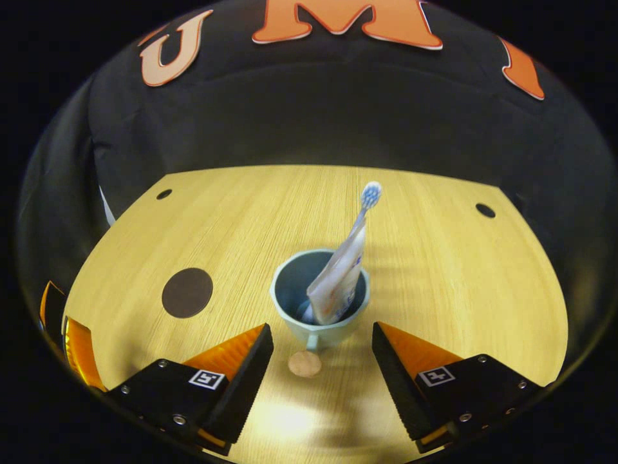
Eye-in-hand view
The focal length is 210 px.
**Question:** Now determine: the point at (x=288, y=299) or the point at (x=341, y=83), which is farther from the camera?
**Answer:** the point at (x=341, y=83)

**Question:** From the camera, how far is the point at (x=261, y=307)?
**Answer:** approximately 220 millimetres

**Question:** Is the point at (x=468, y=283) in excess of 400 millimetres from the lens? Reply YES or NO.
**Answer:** NO

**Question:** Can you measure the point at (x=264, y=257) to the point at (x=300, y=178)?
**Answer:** approximately 231 millimetres

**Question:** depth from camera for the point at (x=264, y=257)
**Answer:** approximately 276 millimetres

